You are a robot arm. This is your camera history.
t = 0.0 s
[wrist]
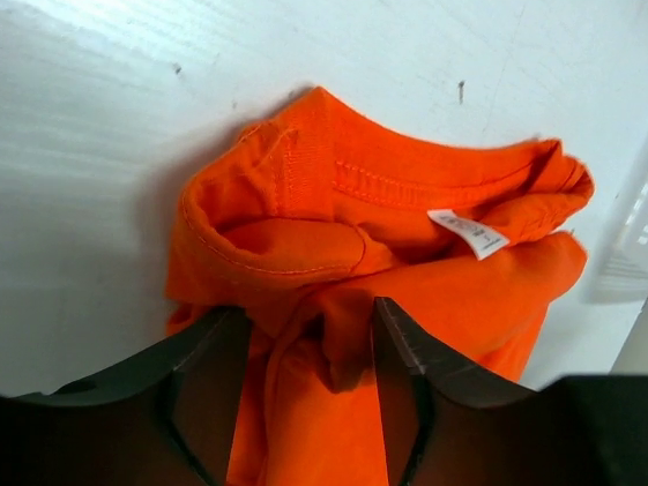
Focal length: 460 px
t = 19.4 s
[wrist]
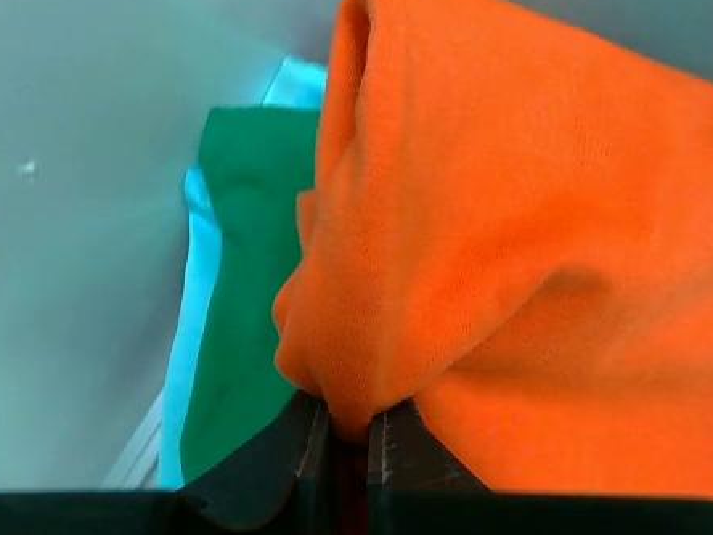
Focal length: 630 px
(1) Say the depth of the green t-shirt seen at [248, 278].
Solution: 25.9 cm.
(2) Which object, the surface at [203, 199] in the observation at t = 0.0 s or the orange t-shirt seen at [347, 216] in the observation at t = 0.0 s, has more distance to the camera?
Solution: The orange t-shirt seen at [347, 216] in the observation at t = 0.0 s.
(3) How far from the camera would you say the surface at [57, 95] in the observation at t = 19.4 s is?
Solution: 21.8 cm.
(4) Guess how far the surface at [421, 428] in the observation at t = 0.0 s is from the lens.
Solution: 7.2 cm.
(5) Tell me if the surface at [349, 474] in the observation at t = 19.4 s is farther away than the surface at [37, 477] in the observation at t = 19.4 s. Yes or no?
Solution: No.
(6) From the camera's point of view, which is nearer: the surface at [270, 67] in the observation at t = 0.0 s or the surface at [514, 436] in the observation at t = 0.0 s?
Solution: The surface at [514, 436] in the observation at t = 0.0 s.
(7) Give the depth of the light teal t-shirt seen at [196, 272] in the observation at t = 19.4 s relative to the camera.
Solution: 30.5 cm.
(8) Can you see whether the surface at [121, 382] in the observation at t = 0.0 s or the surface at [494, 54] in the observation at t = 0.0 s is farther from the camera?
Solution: The surface at [494, 54] in the observation at t = 0.0 s.
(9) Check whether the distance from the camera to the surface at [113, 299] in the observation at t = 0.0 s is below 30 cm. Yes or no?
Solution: Yes.
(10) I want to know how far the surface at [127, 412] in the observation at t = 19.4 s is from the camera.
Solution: 34.8 cm.
